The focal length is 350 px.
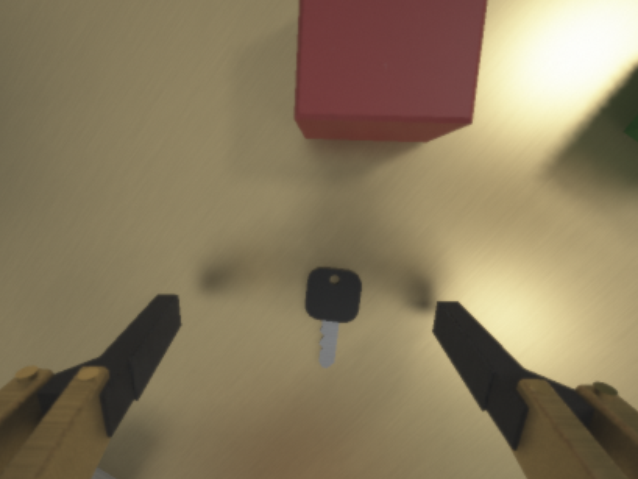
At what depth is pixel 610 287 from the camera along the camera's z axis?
14.2 cm

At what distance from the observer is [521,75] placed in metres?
0.131

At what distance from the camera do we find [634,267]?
140mm

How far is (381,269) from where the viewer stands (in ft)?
0.470

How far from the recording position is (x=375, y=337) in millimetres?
148

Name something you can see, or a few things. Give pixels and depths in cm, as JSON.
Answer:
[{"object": "key", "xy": [333, 305], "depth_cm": 14.3}, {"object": "block", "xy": [390, 36], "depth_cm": 8.8}]

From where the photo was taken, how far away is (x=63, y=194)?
142mm

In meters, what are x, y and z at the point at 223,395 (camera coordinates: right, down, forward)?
(-0.043, 0.071, 0.155)

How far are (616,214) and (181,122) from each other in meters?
0.168

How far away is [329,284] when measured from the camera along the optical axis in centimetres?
14.2

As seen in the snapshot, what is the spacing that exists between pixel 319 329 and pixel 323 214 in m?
0.049

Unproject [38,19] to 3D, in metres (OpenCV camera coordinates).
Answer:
(-0.113, -0.088, 0.131)

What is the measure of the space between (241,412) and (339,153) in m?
0.121

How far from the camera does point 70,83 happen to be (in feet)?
0.442

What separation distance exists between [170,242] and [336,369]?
8.9cm
